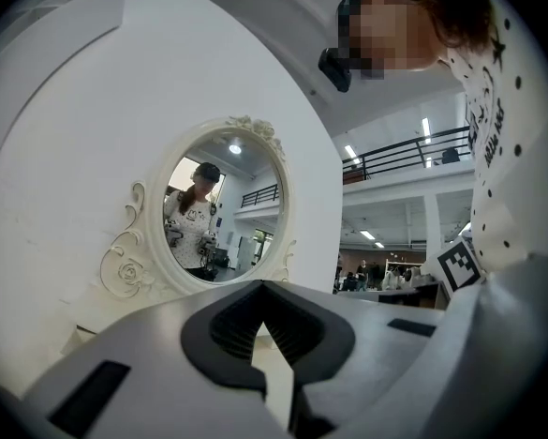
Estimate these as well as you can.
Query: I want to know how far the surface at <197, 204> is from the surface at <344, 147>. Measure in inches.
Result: Around 234 inches
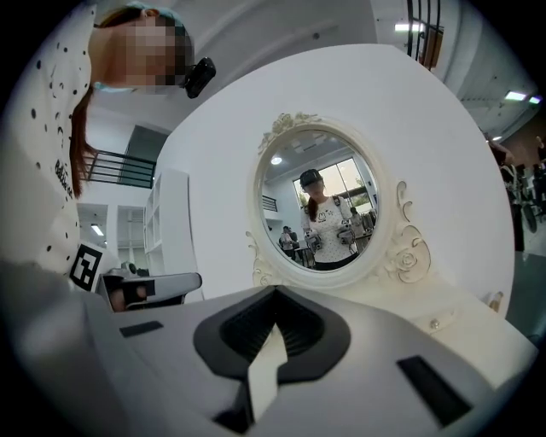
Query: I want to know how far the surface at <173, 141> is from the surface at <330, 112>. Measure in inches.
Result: Around 98 inches
